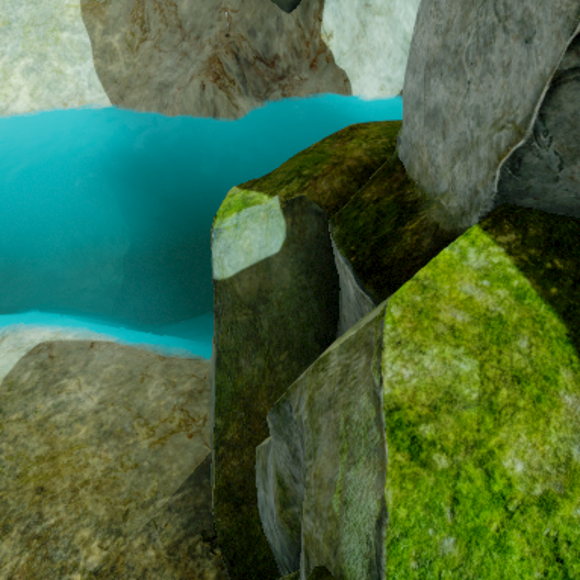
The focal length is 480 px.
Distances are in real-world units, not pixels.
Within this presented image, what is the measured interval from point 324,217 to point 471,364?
4128 millimetres

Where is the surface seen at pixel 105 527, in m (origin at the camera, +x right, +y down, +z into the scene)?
(-3.32, 4.32, 9.69)

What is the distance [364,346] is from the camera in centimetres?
352

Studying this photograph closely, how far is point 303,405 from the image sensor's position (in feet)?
13.4

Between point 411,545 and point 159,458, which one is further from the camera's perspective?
point 159,458

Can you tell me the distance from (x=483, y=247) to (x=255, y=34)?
20186 millimetres

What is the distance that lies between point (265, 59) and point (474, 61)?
61.8 feet

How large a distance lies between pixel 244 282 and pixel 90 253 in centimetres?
1582

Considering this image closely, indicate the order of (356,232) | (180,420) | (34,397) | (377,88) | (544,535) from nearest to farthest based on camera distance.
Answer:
(544,535) < (356,232) < (180,420) < (34,397) < (377,88)

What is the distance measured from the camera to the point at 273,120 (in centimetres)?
2087

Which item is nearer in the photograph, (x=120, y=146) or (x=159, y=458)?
(x=159, y=458)

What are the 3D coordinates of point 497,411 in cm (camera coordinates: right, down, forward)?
(128, 74, 291)

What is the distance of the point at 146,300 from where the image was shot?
822 inches

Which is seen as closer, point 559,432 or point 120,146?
point 559,432

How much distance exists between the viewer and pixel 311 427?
376 centimetres

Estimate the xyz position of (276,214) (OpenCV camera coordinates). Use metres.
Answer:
(-0.18, -1.17, 7.33)

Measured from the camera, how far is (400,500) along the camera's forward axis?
8.95 feet

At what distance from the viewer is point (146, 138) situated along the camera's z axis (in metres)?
21.6

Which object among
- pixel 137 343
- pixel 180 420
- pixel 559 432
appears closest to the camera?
pixel 559 432

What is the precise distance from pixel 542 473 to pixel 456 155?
9.92 ft

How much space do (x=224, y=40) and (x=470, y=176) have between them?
62.4ft

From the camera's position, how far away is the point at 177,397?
1132 cm

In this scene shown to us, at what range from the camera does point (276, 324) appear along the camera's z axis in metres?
7.90
